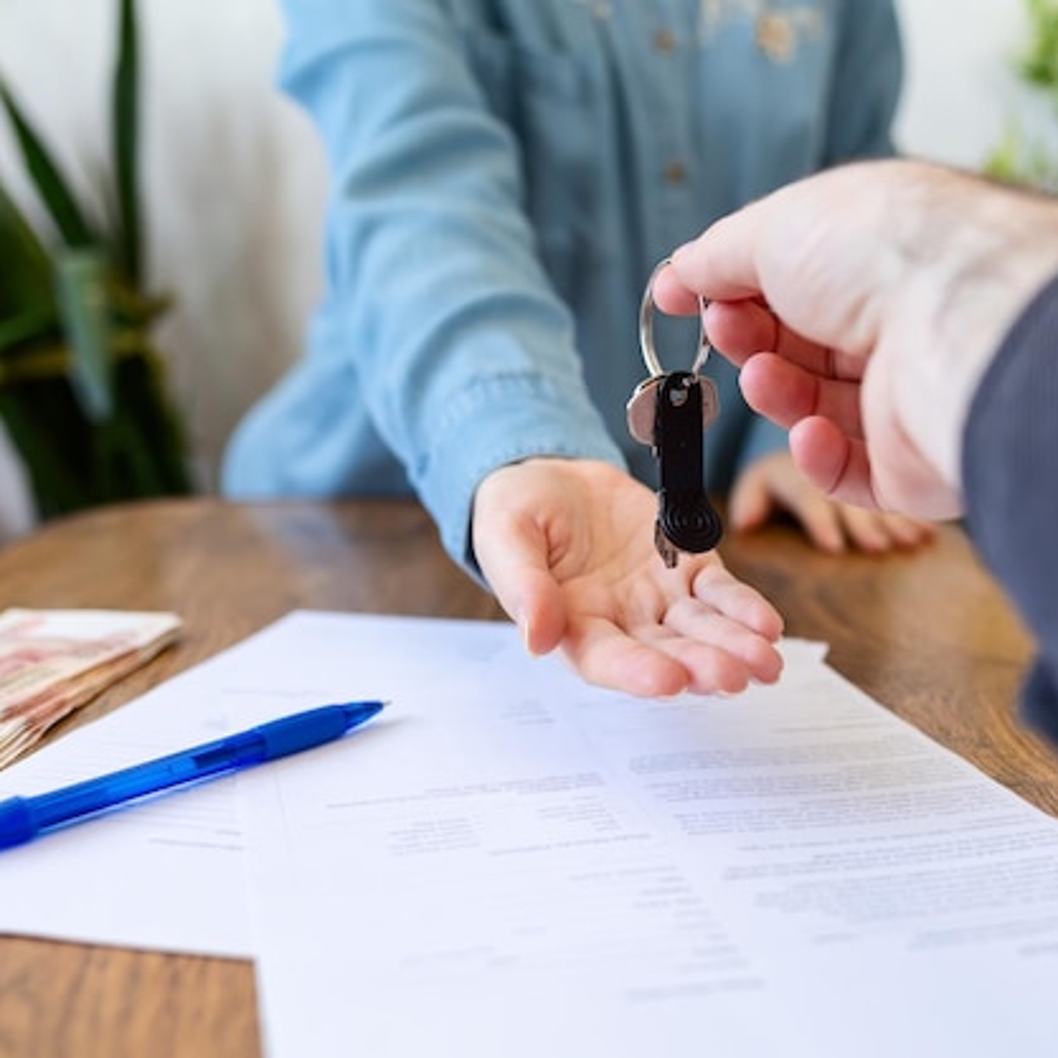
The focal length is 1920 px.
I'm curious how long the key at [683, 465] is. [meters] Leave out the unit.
0.060

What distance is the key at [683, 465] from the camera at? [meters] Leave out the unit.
0.605

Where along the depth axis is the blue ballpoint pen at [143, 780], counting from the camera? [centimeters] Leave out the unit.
54.1

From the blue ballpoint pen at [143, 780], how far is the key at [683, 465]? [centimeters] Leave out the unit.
18.8

